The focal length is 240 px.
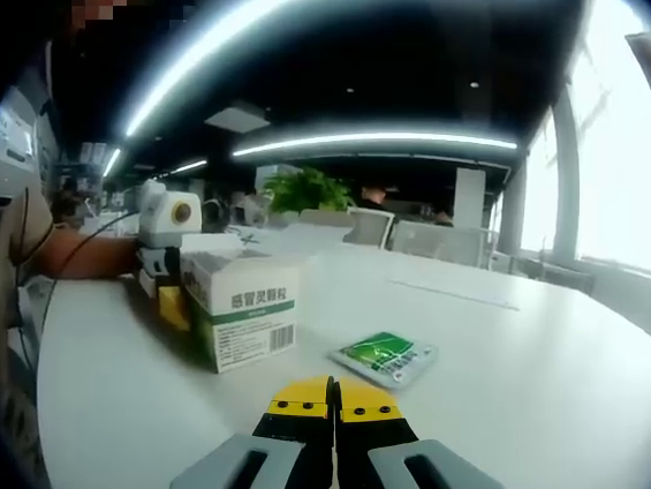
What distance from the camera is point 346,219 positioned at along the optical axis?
0.243 meters

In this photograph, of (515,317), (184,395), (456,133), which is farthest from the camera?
(456,133)

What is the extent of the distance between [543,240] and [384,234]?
6.823 feet

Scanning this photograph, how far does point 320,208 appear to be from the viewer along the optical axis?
0.908m

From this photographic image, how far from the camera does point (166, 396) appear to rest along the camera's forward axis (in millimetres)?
106

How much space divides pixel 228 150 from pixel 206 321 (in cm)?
530.7

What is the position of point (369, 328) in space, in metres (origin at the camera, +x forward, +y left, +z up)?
(0.259, -0.049, -0.094)

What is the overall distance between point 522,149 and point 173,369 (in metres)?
4.783

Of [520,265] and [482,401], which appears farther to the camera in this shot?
[520,265]

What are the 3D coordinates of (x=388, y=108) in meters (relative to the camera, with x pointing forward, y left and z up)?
(3.040, -0.871, 1.973)

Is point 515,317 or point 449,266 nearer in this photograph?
point 515,317

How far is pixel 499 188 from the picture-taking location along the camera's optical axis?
3.985 metres

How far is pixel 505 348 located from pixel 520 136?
4.215 meters

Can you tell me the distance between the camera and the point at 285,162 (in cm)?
499.1

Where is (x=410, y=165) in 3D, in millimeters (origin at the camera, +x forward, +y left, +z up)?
(4608, -1721, 1650)

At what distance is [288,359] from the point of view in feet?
0.589

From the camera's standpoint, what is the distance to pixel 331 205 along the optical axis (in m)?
0.938

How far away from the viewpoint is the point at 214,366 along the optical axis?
14.6 cm

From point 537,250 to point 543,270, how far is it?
4.763 feet

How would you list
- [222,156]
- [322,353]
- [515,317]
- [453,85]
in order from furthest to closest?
[222,156]
[453,85]
[515,317]
[322,353]

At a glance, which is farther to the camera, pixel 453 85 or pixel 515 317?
pixel 453 85

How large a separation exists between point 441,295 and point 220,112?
13.306 ft

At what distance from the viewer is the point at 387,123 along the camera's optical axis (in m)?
3.429
